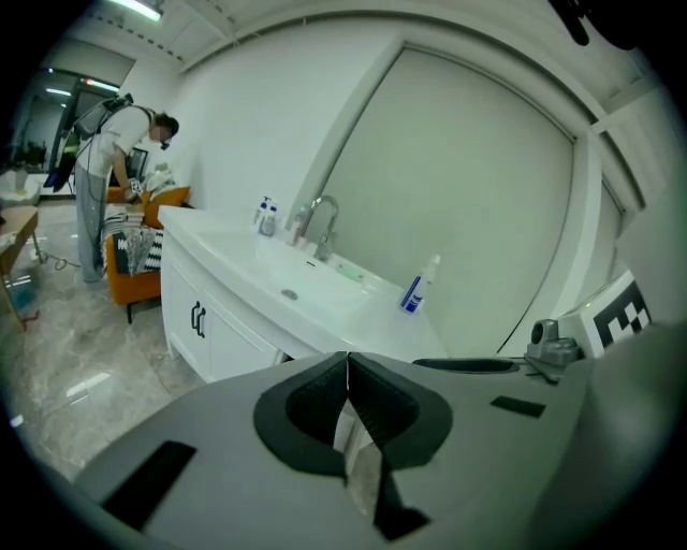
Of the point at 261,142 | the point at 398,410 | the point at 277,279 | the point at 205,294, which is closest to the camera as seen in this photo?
the point at 398,410

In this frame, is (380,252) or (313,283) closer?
(313,283)

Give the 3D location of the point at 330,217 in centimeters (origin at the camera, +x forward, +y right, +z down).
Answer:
(90.7, -9.3, -32.4)

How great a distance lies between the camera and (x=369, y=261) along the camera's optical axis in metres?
0.900

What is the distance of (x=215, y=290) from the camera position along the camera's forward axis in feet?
1.181

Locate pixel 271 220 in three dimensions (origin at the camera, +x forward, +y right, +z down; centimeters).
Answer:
(69.4, -34.8, -24.5)

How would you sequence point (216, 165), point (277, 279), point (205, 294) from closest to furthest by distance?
point (205, 294) → point (277, 279) → point (216, 165)

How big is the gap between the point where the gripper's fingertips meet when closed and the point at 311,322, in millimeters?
165

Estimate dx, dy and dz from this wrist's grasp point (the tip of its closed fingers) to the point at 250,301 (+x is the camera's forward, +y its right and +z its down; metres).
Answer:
(0.175, -0.192, 0.000)

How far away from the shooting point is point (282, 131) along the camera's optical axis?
71.6cm

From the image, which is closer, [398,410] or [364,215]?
[398,410]

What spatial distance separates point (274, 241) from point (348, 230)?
1.346ft

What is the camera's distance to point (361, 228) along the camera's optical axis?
34.71 inches

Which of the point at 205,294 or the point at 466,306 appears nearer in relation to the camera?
the point at 205,294

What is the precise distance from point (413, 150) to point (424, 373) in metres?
1.053

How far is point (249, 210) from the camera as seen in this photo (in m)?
0.826

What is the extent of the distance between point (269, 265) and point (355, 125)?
96.4 cm

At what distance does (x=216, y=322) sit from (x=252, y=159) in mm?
941

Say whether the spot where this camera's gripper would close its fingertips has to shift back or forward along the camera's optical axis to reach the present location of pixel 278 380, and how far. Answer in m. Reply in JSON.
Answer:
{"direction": "back", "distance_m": 0.048}

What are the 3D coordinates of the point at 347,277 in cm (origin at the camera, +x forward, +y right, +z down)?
(63.7, 0.5, 1.7)

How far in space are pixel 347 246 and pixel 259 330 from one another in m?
0.676

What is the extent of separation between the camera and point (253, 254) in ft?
1.951

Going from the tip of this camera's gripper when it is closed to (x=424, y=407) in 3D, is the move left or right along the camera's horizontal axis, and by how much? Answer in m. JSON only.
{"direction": "right", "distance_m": 0.020}

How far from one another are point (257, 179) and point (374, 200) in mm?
682

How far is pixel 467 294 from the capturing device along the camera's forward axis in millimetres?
801

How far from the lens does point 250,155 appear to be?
2.565 ft

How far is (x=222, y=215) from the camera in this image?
63.0cm
